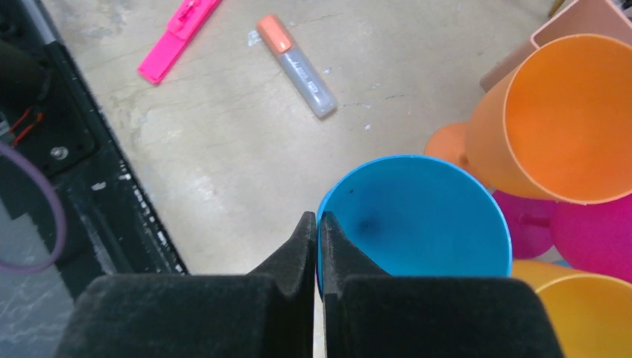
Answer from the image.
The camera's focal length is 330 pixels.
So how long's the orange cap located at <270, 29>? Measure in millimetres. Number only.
41

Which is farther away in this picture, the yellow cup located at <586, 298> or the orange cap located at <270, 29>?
orange cap

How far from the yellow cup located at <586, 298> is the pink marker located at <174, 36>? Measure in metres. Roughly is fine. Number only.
0.40

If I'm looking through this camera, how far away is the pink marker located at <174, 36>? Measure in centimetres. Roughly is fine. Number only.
33

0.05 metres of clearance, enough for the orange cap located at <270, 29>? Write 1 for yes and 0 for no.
1

